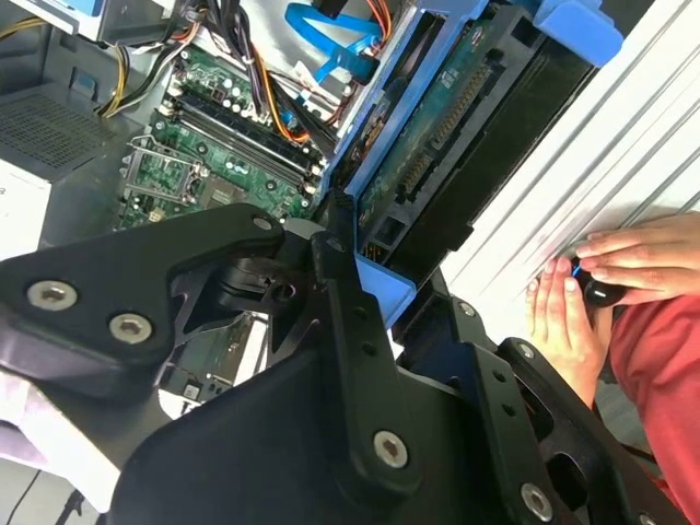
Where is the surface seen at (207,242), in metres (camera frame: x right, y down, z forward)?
(-0.030, -0.004, 0.091)

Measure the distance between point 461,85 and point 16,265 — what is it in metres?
0.096

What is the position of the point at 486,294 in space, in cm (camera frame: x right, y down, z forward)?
(16.8, 4.2, 52.7)

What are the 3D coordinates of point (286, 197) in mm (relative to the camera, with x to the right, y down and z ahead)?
(-64, -65, 449)

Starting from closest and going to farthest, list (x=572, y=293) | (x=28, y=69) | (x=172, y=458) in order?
(x=172, y=458), (x=28, y=69), (x=572, y=293)

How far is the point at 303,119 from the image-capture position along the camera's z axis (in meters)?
0.353

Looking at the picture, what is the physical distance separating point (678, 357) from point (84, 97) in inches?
33.76

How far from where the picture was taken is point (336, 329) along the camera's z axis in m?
0.081

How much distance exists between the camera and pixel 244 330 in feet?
1.632

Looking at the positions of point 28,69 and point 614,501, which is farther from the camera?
point 28,69

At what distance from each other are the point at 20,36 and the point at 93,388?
41.7cm

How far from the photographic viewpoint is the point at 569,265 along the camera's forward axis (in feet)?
1.544

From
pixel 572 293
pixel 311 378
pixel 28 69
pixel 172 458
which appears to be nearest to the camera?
pixel 172 458

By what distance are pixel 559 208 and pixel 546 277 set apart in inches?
3.12

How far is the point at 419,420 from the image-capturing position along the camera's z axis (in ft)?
0.262

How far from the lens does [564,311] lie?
0.472m

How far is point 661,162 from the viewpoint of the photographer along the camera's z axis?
43.6 cm

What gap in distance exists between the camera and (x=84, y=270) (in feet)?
0.230

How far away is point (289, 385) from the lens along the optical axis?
7.5cm

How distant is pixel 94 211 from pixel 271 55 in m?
0.221

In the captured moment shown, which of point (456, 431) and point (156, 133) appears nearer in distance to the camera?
point (456, 431)

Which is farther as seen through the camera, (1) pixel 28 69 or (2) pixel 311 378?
(1) pixel 28 69

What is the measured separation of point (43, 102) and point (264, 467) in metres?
0.427
